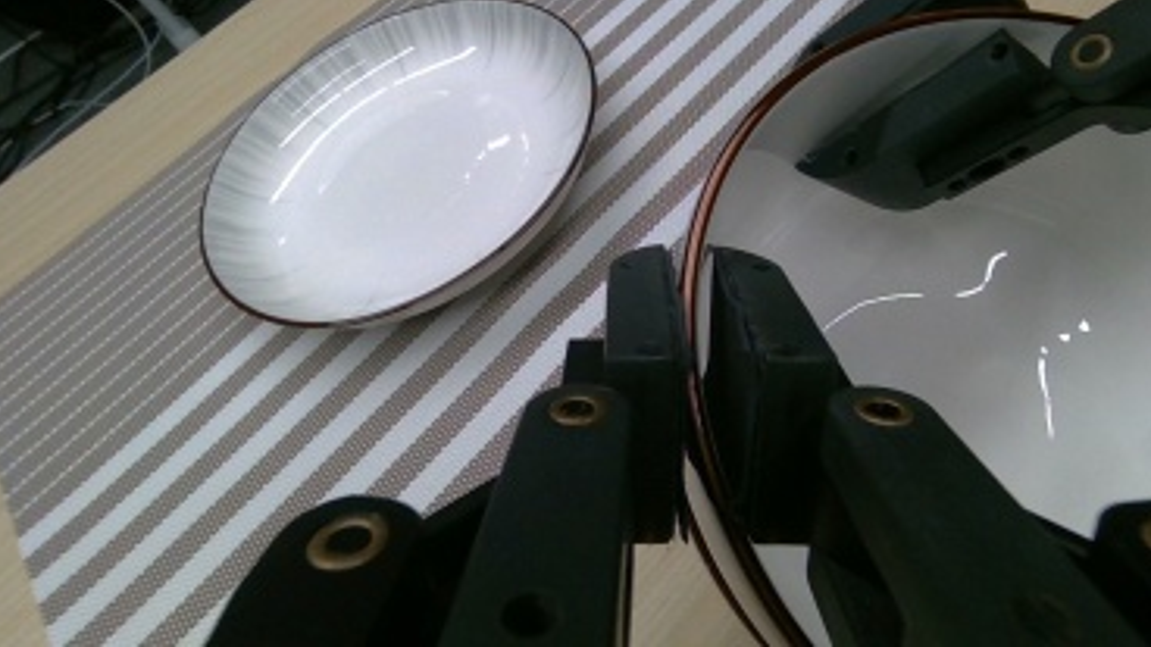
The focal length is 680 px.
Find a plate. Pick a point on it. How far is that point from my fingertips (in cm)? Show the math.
Where the fingertips would meet: pixel (689, 317), depth ≈ 11.4 cm
Plate: pixel (398, 167), depth ≈ 31.7 cm
Forward = object depth − fingertip depth = 31.7 − 11.4 = 20.3 cm
Right of the fingertips ≈ -11.8 cm
Down from the fingertips ≈ -5.7 cm
Straight-line distance = √(forward² + right² + down²) = √(20.3² + (-11.8)² + (-5.7)²) = 24.2 cm
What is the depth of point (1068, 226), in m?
0.145
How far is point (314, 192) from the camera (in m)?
0.318
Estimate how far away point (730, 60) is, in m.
0.309
